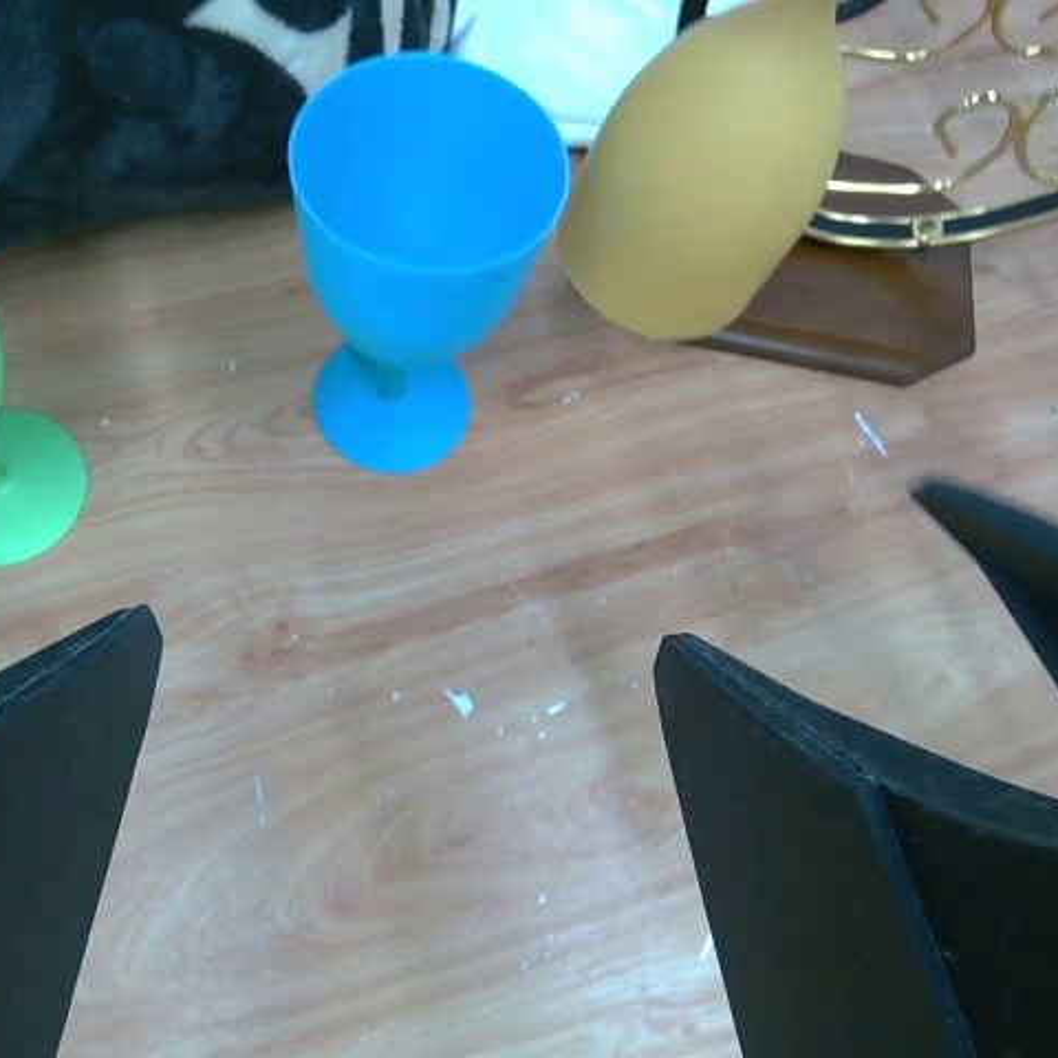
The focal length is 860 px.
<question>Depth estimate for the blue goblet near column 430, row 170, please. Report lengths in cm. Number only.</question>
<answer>30.2</answer>
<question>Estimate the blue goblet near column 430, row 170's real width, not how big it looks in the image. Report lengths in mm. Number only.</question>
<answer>74</answer>
